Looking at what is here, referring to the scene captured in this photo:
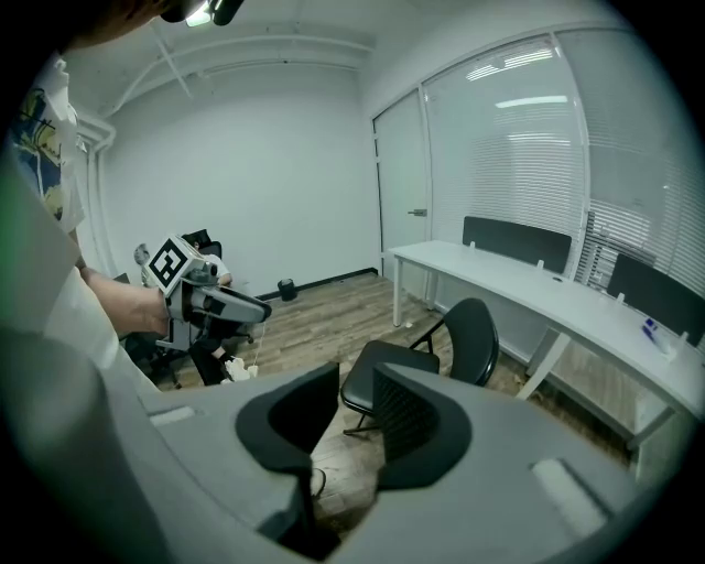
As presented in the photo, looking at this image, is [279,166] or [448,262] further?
[279,166]

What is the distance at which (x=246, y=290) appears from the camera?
205.9cm

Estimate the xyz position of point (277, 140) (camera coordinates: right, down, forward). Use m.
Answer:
(-0.989, -1.767, 1.584)

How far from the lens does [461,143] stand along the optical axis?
3.200 feet

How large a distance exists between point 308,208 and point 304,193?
21.0cm

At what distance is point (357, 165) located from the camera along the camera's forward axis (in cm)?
208.7

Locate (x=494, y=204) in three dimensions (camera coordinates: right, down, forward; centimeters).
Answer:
(100.8, -56.6, 94.1)

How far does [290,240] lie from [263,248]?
364 mm

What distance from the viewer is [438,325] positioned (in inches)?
28.23

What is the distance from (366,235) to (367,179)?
845 millimetres

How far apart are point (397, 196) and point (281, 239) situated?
158.1 cm

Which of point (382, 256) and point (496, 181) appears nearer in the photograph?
point (496, 181)

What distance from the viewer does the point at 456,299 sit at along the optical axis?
4.861 feet

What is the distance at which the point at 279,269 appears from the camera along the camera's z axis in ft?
7.101

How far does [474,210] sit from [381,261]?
160.7 cm

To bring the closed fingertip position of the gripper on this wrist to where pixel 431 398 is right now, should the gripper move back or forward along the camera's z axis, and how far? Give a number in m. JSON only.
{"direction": "back", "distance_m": 0.045}

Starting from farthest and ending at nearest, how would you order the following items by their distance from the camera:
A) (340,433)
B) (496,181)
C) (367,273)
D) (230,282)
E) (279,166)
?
1. (367,273)
2. (279,166)
3. (230,282)
4. (496,181)
5. (340,433)

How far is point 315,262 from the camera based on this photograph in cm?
234.8

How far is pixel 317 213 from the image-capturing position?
2118 mm

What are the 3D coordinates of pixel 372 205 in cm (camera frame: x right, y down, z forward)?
(24.9, -113.5, 233.4)

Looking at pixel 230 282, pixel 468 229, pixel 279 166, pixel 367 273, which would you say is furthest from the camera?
pixel 367 273

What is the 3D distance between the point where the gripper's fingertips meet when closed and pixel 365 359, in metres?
0.757

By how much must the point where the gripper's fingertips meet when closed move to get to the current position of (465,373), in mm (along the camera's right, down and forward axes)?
(285, 183, 239)

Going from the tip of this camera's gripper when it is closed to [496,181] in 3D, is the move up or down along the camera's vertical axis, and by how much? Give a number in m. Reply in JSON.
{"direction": "up", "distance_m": 0.771}

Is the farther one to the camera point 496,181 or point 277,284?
point 277,284

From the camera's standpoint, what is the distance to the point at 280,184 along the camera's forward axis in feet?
5.927

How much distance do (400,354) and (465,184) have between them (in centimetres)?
137.1
